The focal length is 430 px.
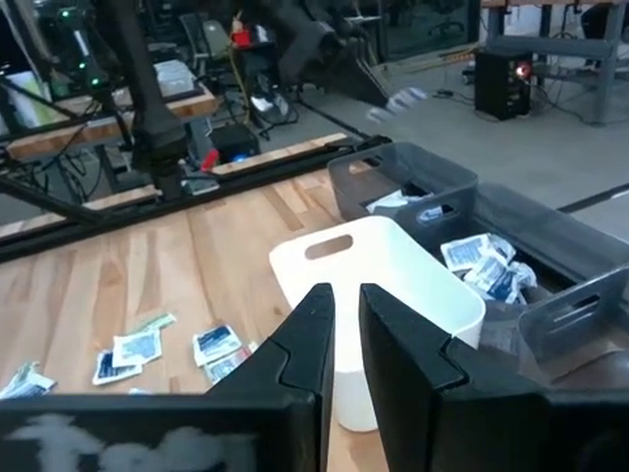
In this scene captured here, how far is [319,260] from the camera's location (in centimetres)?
47.1

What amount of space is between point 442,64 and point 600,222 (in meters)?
3.387

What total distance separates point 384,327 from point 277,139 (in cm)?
352.8

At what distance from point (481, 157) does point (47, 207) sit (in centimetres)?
250.7

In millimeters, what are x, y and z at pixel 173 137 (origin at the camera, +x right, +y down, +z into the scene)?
(-237, -167, 716)

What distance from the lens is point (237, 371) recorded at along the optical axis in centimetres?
6.4

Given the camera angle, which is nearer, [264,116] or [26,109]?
[26,109]

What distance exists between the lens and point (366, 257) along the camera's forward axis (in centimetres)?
47.7

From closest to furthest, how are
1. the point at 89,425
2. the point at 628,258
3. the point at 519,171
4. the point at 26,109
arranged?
the point at 89,425, the point at 628,258, the point at 26,109, the point at 519,171

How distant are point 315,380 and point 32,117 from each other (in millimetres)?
2071

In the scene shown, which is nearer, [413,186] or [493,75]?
[413,186]

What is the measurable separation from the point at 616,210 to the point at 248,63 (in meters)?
3.175

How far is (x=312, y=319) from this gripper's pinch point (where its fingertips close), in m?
0.029

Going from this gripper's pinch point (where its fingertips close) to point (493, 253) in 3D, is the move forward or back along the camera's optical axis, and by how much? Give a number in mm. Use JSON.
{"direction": "forward", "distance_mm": 307}

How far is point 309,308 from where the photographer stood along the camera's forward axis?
0.290ft

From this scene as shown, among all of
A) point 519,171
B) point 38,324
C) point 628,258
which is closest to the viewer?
point 628,258

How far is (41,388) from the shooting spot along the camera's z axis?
1.412ft

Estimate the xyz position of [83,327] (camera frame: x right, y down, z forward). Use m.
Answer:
(-0.283, 0.111, 0.517)

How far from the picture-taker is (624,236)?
1.778 metres

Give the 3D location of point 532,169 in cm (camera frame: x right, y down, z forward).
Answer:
(125.3, -38.0, 242.3)

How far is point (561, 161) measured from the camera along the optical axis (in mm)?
2462

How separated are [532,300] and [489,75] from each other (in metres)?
3.259

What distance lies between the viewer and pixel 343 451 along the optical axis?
12.62 inches

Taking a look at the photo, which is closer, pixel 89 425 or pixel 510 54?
pixel 89 425

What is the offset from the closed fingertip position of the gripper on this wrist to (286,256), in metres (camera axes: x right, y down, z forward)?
(-0.040, 0.003, 0.337)

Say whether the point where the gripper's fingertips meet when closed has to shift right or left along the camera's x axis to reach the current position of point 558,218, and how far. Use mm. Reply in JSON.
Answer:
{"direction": "right", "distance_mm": 231}

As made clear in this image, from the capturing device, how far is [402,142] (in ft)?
2.184
